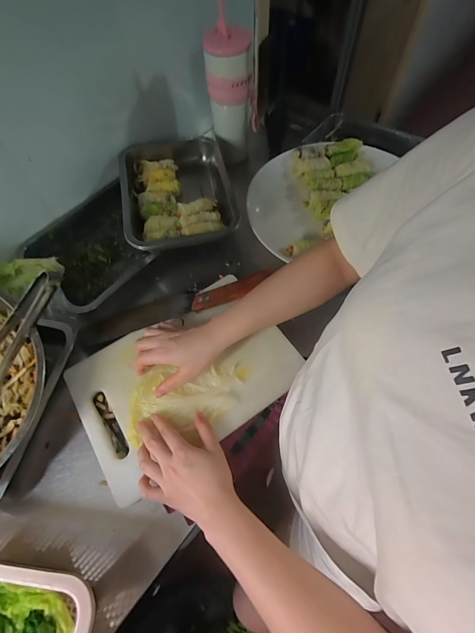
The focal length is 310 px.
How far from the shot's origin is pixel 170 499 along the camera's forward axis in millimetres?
362

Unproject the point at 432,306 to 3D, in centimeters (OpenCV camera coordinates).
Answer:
(11.2, -0.6, 17.7)

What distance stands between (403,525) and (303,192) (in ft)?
1.919

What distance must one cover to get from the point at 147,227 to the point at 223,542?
456 millimetres

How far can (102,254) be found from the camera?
0.558 m

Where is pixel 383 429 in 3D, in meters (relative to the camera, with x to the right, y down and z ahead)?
(0.091, 0.071, 0.194)

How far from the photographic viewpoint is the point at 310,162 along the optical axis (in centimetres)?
62.8

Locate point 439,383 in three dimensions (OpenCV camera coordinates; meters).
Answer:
(0.111, 0.037, 0.171)

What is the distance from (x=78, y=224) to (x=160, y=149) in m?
0.213

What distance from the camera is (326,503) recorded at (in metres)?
0.285

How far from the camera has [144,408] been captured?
43.4 cm

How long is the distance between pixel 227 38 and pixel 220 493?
0.651 m

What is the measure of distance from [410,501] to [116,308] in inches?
20.66

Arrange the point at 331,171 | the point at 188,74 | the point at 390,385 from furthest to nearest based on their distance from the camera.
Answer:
the point at 188,74 > the point at 331,171 > the point at 390,385

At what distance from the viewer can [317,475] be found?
11.69 inches

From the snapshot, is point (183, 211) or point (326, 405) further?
point (183, 211)

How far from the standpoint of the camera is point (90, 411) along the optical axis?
43.4 centimetres

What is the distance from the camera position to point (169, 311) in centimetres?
50.2

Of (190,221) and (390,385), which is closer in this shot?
(390,385)

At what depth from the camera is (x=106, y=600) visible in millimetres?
354

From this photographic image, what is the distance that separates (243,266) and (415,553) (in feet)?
1.593

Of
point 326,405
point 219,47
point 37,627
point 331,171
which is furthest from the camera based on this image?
point 331,171
